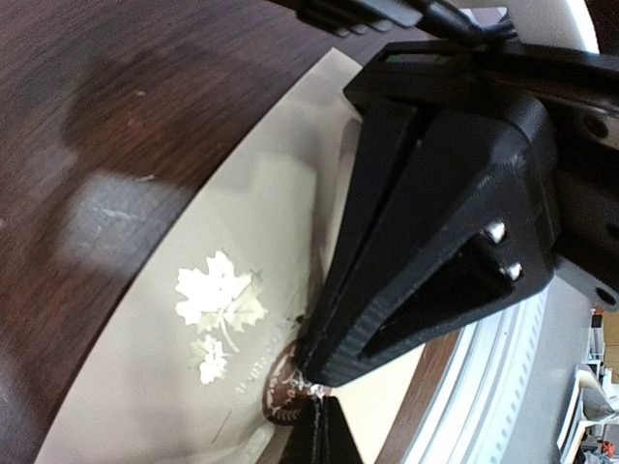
depth of the spot at column 544, row 32
Tell me briefly. It's roughly 0.050 meters from the lens.
Please determine how far apart the spot at column 73, row 93 and the spot at column 153, row 238 are. Tell me briefly. 0.047 meters
Distance of the spot at column 424, row 219 from the lens? Tell me briefly. About 0.061 meters.
What's the distance to the spot at column 196, row 421 from the camera position? Tell me briefly. About 0.075 meters from the camera.
Estimate the distance from the camera to the spot at column 353, row 275. Tell me briefly. It's about 0.077 meters away.
